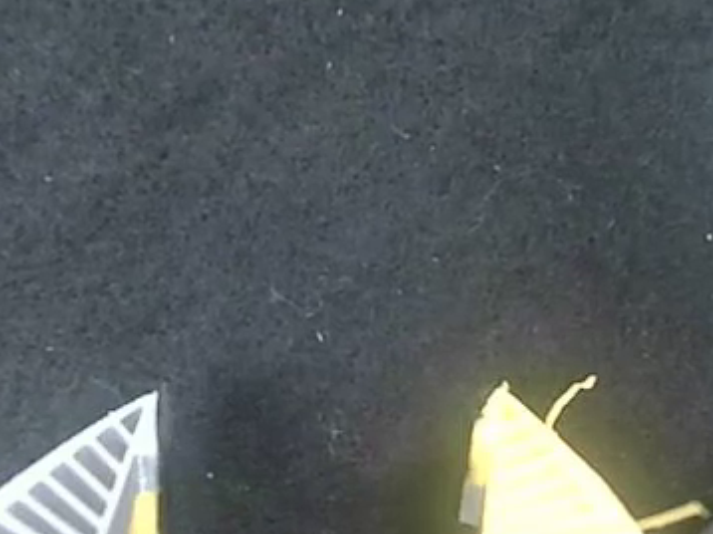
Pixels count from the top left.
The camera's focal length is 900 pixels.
So how far away from us is the spot at pixel <473, 355> in this picture, in meters? Answer: about 0.146 m
Distance of the spot at pixel <393, 397> from the lens, in meters? Answer: about 0.144 m
Estimate depth: the spot at pixel <12, 162>. Use meters. Answer: about 0.130 m
Looking at this photo, what's the depth of the spot at pixel <335, 236>, in meters? Answer: about 0.140 m
